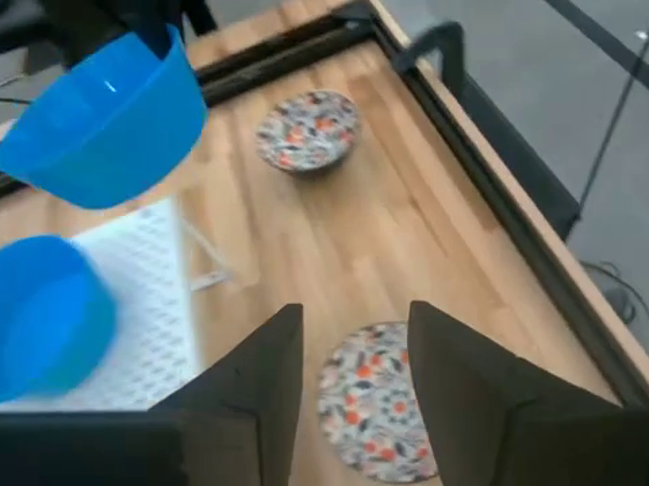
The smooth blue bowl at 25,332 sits 0.322 meters from the gripper's fingertips.
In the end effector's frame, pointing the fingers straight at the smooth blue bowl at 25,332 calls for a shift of 0.231 meters to the left and 0.121 meters down.
